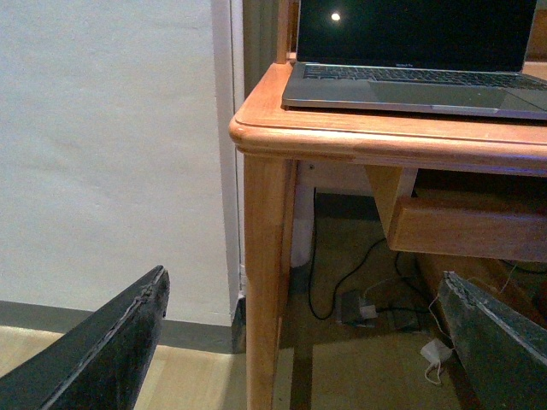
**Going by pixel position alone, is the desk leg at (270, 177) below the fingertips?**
no

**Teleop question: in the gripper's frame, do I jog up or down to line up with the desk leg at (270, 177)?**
down

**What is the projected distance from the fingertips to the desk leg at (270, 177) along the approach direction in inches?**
7.8

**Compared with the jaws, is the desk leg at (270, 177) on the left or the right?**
left

